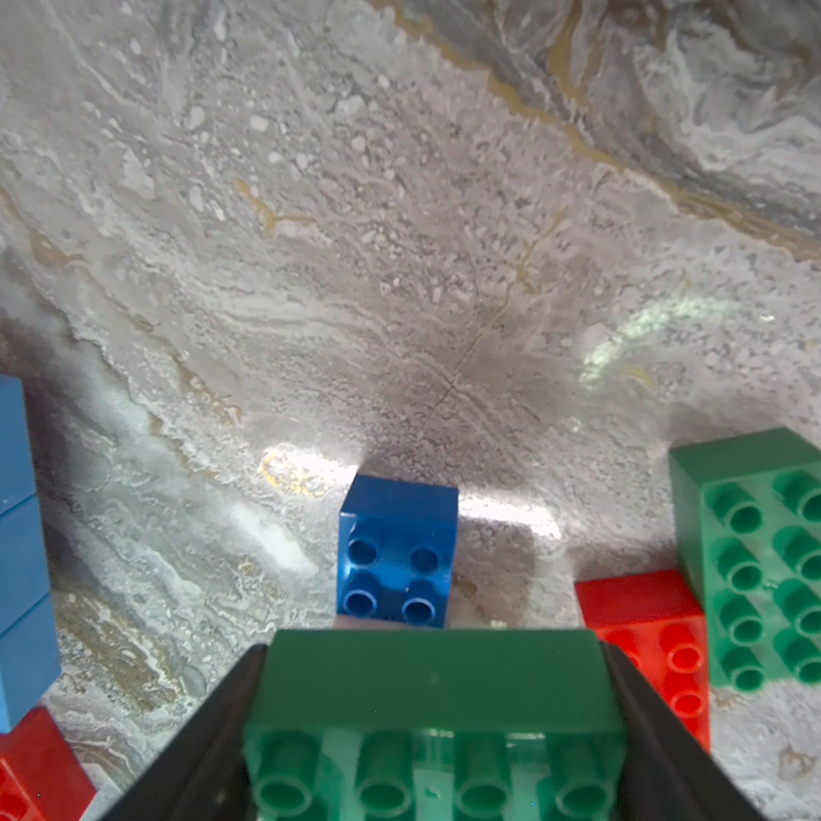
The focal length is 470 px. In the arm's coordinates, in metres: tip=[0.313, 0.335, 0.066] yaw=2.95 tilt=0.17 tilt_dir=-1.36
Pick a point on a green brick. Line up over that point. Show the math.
Green brick: pixel (407, 731)
Spot straight below the gripper: (431, 673)
Gap right in the image ≈ -0.003 m
Gap up in the image ≈ 0.008 m (measured parallel to the ground, though from here the point appears below the landing spot)
Image right, in the arm's axes = (cos(yaw), sin(yaw)) = (cos(2.95), sin(2.95)) = (-0.982, 0.190)
Image up, in the arm's axes = (-sin(yaw), cos(yaw)) = (-0.190, -0.982)
Move = gap right × image right + gap up × image up = -0.003 × (-0.982, 0.190) + 0.008 × (-0.190, -0.982) = (0.001, -0.008) m
Goal = tip + move = (0.313, 0.335) + (0.001, -0.008) = (0.314, 0.327) m
Length of the move = √(0.001² + (-0.008)²) = 0.008 m
Lined up before the move (within 0.02 m)? 0.008 < 0.02, so yes
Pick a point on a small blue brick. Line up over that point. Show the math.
Small blue brick: pixel (397, 517)
Spot straight below the gripper: (431, 673)
Gap right in the image ≈ -0.012 m
Gap up in the image ≈ 0.013 m
Image right, in the arm's axes = (cos(yaw), sin(yaw)) = (cos(2.95), sin(2.95)) = (-0.982, 0.190)
Image up, in the arm's axes = (-sin(yaw), cos(yaw)) = (-0.190, -0.982)
Move = gap right × image right + gap up × image up = -0.012 × (-0.982, 0.190) + 0.013 × (-0.190, -0.982) = (0.009, -0.015) m
Goal = tip + move = (0.313, 0.335) + (0.009, -0.015) = (0.322, 0.320) m
Length of the move = √(0.009² + (-0.015)²) = 0.017 m
Lined up before the move (within 0.02 m)? 0.017 < 0.02, so yes
